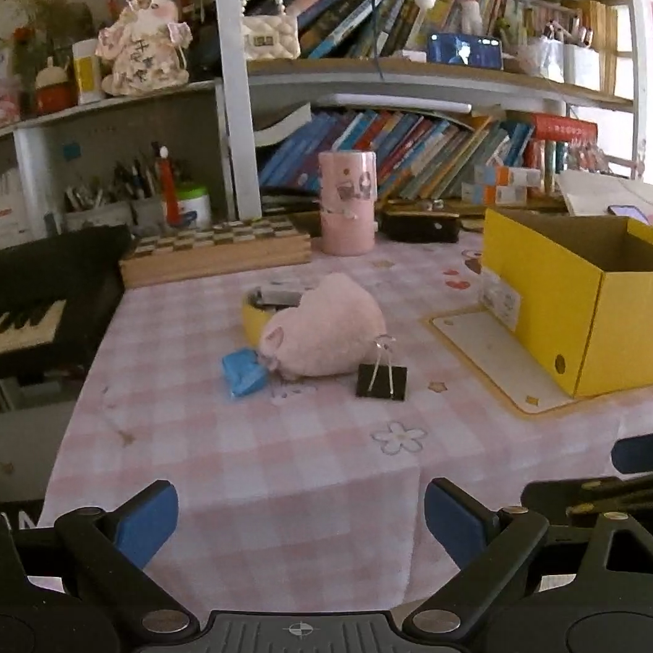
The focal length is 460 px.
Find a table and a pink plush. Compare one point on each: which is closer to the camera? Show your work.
Table: at (240, 474), depth: about 32.2 cm
Pink plush: at (326, 335), depth: about 39.1 cm
Depths: 32.2 < 39.1
Closer: table
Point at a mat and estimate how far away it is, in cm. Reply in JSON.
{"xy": [481, 350], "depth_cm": 44.6}
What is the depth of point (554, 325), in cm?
38.4
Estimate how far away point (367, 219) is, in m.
0.703
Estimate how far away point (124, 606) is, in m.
0.062
